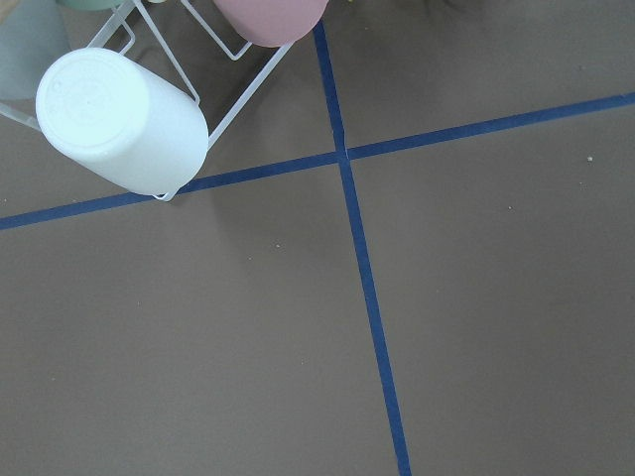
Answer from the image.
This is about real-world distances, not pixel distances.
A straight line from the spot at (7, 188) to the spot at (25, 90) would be 5.5 inches long.
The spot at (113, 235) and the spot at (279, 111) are 6.9 inches apart.
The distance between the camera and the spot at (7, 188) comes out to 15.6 inches.
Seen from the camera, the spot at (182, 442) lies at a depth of 15.3 inches.
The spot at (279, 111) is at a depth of 15.3 inches.
